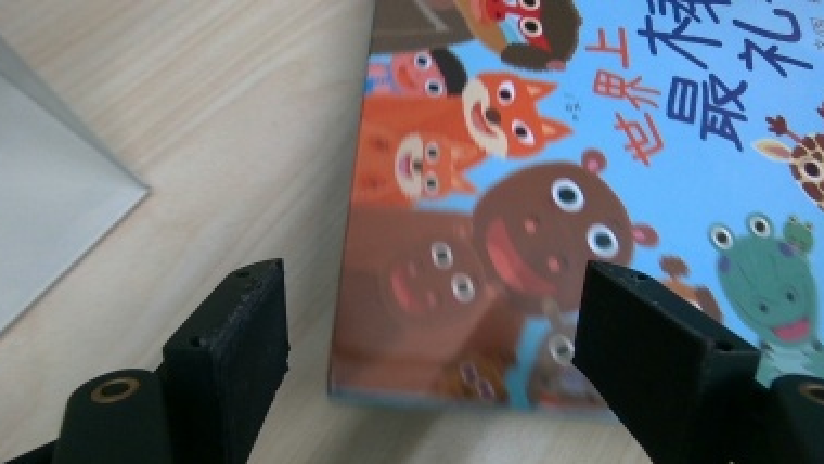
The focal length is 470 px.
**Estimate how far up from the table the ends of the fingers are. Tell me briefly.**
The tips are 43 mm up.

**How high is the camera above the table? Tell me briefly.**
The camera is at 152 mm.

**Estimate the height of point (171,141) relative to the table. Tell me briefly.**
It's 0 mm up.

